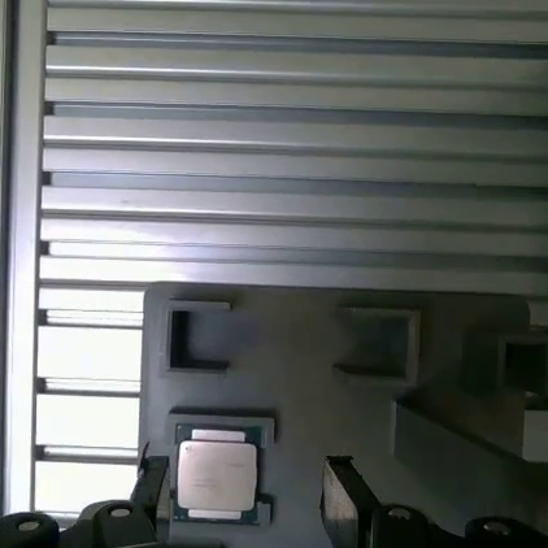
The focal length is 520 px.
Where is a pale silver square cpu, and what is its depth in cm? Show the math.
Location: (216, 470)
Edges: (216, 442), (216, 517)
Span in the image = 517 - 442 = 75 px
Physical span ≈ 4.3 cm
Depth = focal length × physical span / span in the image = 520 × 4.3 / 75 = 29.8 cm
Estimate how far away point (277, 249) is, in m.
0.293
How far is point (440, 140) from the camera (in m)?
0.288
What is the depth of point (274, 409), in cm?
28.9
